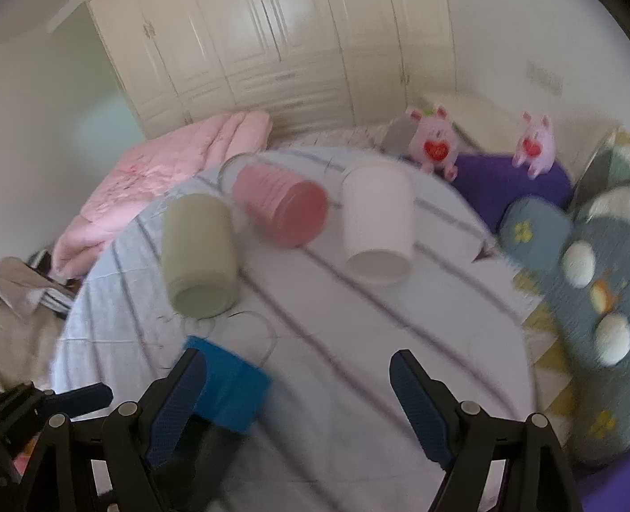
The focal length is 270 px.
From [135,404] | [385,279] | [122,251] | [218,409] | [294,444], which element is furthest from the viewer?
[122,251]

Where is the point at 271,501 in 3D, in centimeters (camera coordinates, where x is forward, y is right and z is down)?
(11.9, -2.4, 15.2)

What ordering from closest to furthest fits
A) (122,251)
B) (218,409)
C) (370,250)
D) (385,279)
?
1. (218,409)
2. (370,250)
3. (385,279)
4. (122,251)

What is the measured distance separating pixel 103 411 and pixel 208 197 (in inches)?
9.30

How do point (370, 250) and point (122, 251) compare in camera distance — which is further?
point (122, 251)

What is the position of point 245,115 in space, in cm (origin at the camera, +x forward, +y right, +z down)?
(136.5, -37.3, -79.8)

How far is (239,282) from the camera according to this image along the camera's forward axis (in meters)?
0.25

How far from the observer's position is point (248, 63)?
57.33 inches

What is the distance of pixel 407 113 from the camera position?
508 mm

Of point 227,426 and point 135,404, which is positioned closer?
point 135,404

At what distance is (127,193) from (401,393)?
1127mm

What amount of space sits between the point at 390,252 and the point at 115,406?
273mm

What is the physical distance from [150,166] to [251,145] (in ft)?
1.54

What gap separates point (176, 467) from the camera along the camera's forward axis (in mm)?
83

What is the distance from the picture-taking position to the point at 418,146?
53.4cm

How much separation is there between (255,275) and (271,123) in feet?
4.50

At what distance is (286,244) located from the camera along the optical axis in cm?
26.1

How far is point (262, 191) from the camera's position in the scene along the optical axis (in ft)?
0.81

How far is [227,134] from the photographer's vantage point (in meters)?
1.17

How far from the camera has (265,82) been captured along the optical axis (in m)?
1.56

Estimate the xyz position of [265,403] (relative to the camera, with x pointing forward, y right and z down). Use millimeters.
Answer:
(169, -33, 102)

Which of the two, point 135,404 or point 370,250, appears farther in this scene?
point 370,250

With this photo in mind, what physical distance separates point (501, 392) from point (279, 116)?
197.9cm
